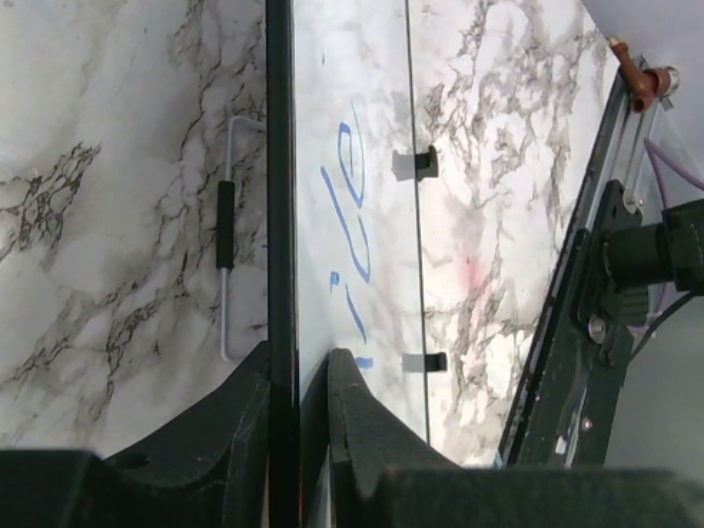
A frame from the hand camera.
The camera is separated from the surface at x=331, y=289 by 151 mm.
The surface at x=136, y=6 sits 327 mm from the camera.
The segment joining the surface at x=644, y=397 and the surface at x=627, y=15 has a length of 463 mm.
